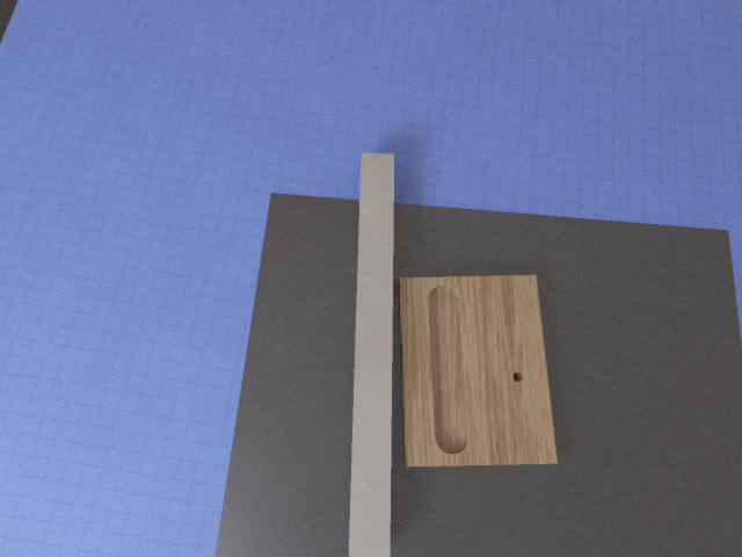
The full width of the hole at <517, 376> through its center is 6 mm.
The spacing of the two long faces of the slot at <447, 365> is 22 mm.
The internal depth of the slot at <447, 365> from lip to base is 6 mm.
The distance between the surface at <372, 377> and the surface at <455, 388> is 58 mm.
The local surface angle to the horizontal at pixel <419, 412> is 0 degrees.
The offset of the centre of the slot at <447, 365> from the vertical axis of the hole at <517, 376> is 47 mm.
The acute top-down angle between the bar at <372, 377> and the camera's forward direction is 2 degrees.
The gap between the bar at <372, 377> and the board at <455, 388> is 4 mm.
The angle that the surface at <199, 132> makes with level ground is 0 degrees.
